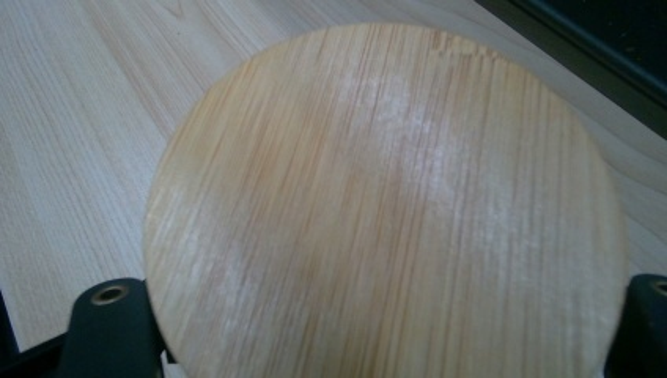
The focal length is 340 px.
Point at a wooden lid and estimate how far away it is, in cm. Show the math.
Location: (386, 213)
Edges: (150, 200), (617, 200)
Span in the image = 617 − 150 = 467 px
Actual span ≈ 6.2 cm
Distance = focal length × actual span ÷ span in the image = 340 × 6.2 ÷ 467 = 4.5 cm
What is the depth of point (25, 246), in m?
0.141
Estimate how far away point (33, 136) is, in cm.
16.3
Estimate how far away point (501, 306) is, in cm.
3.9
